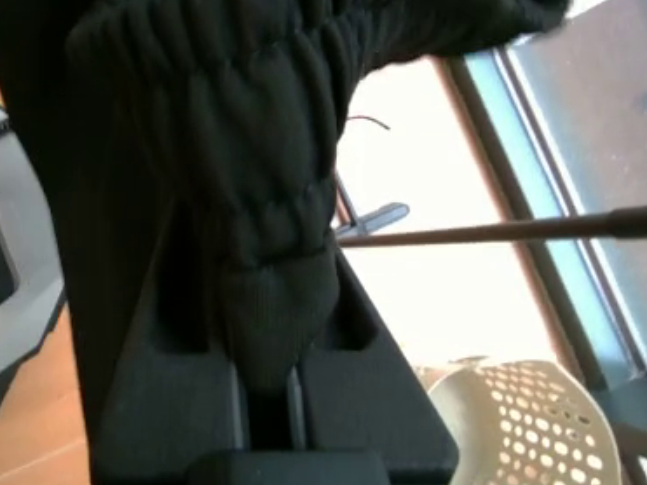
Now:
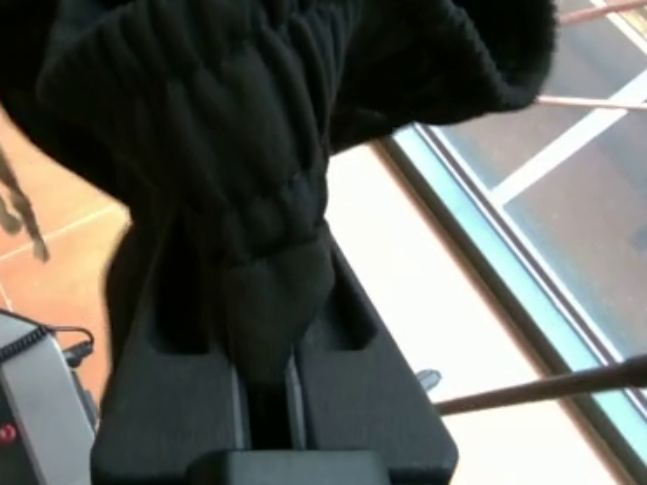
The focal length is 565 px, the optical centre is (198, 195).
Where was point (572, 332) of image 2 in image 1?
[546, 183]
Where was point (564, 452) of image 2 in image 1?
[505, 290]
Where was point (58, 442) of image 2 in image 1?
[28, 229]
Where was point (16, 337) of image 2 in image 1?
out of view
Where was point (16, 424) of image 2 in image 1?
out of view
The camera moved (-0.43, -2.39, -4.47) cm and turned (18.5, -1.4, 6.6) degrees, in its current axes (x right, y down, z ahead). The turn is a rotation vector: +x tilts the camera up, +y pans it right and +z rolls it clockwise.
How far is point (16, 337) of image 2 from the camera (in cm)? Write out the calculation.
Same point in image 1: out of view, so can't triangulate
Depth ≈ 99.2 cm
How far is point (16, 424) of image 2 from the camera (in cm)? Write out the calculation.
Same point in image 1: out of view, so can't triangulate
Depth ≈ 92.2 cm
